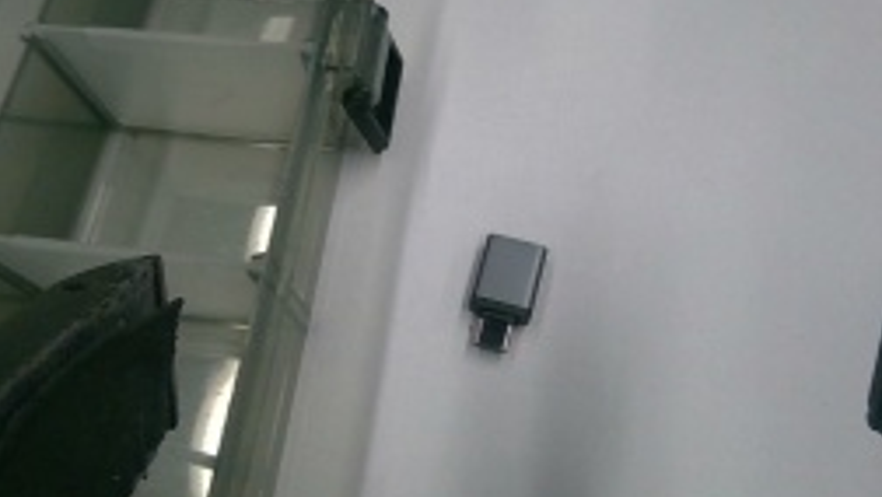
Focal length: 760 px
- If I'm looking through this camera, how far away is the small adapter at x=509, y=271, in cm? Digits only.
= 17.5
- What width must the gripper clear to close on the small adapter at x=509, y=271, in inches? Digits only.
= 0.5
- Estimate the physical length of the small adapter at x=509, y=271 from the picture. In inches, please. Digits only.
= 1.0
